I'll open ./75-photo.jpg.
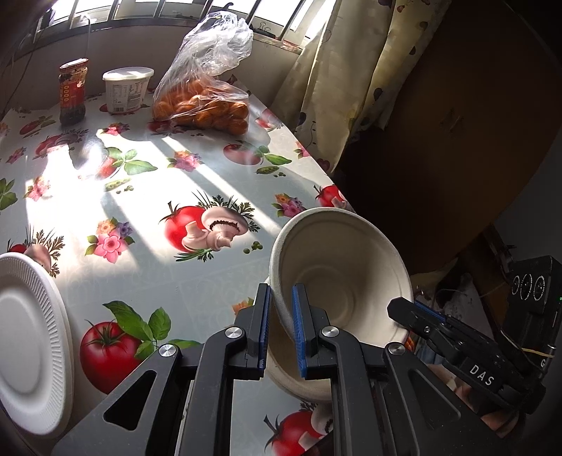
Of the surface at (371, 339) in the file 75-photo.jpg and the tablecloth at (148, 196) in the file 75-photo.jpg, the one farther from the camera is the tablecloth at (148, 196) in the file 75-photo.jpg.
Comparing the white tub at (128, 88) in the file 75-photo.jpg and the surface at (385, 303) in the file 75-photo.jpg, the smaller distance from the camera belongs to the surface at (385, 303) in the file 75-photo.jpg.
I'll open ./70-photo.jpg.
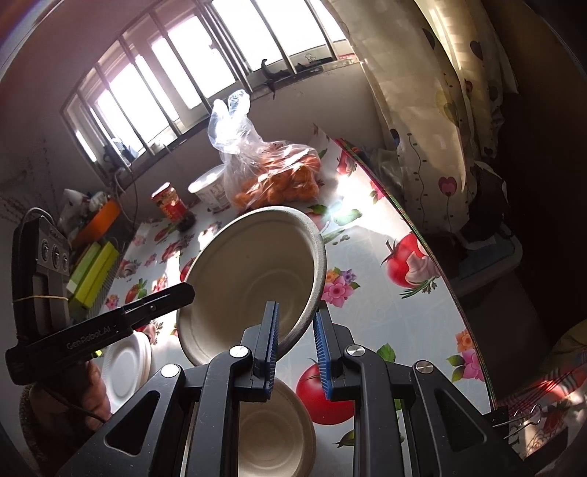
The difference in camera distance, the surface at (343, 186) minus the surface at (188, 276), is twenty-one centimetres.
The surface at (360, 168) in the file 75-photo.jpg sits ninety-seven centimetres from the camera.
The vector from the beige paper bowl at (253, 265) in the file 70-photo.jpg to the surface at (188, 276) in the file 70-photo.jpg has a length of six centimetres.
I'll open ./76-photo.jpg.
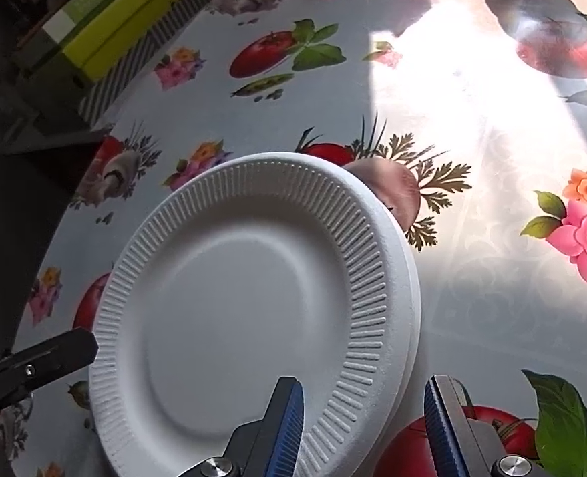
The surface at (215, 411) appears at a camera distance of sixteen centimetres.
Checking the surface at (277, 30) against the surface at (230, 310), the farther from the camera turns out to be the surface at (277, 30).
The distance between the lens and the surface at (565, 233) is fourteen centimetres.
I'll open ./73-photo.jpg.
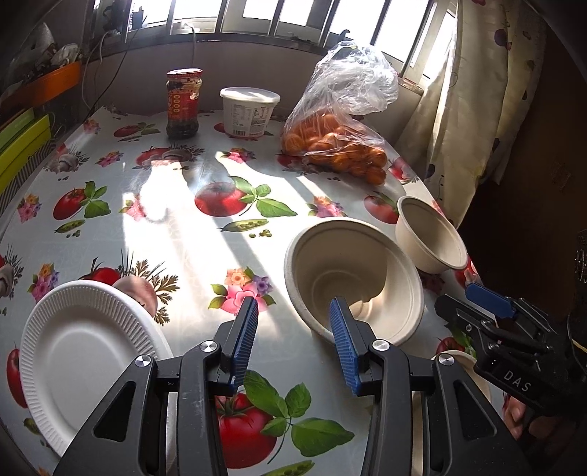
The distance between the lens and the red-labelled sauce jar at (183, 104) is thirty-one centimetres.
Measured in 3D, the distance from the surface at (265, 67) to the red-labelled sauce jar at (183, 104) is twenty-nine centimetres.
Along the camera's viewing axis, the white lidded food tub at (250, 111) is thirty-five centimetres out.
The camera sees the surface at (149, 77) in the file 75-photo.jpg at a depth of twenty-nine centimetres.
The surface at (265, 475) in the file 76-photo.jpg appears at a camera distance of eight centimetres.
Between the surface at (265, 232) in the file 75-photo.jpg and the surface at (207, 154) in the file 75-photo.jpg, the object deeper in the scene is the surface at (207, 154) in the file 75-photo.jpg.
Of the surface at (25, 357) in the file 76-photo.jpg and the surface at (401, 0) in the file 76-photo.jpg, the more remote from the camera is the surface at (401, 0) in the file 76-photo.jpg.
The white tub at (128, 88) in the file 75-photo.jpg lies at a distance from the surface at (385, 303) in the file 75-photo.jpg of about fifty-three centimetres.
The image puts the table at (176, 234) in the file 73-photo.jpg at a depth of twenty-two centimetres.
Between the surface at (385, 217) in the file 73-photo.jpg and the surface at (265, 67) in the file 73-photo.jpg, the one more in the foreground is the surface at (385, 217) in the file 73-photo.jpg.
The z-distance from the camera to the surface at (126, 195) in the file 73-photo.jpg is twenty-four centimetres.
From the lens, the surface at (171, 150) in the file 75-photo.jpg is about thirty centimetres away.
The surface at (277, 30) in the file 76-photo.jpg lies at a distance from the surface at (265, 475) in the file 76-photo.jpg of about thirty-eight centimetres.
